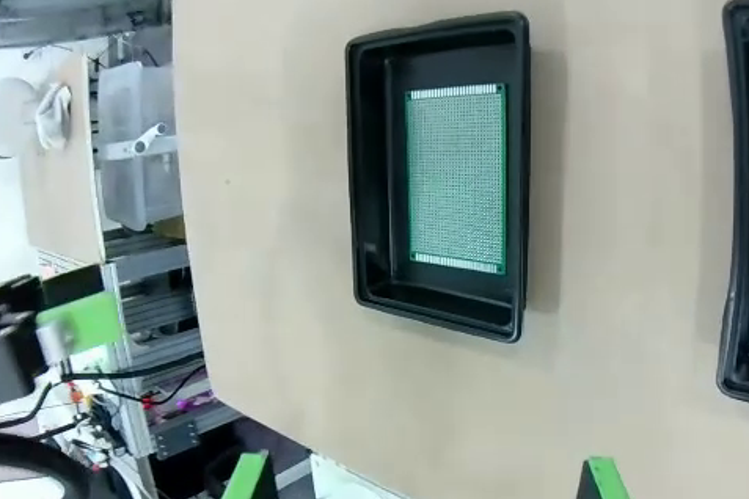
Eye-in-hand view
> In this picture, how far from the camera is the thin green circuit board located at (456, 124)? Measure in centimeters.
34.8cm
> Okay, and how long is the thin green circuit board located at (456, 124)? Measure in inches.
4.7in
